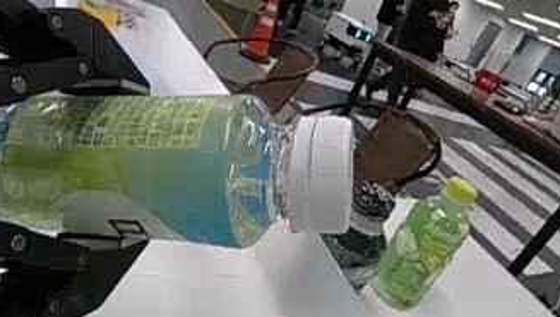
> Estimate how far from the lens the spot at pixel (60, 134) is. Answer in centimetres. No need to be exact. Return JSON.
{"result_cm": 13}
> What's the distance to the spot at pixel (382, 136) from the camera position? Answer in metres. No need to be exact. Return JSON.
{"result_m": 1.49}
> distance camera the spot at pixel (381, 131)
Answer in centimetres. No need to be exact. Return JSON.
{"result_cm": 152}
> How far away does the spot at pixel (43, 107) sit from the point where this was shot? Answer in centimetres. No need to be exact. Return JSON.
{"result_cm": 14}
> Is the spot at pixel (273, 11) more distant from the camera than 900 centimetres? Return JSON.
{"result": false}
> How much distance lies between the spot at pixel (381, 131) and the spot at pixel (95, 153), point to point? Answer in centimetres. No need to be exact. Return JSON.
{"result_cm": 147}
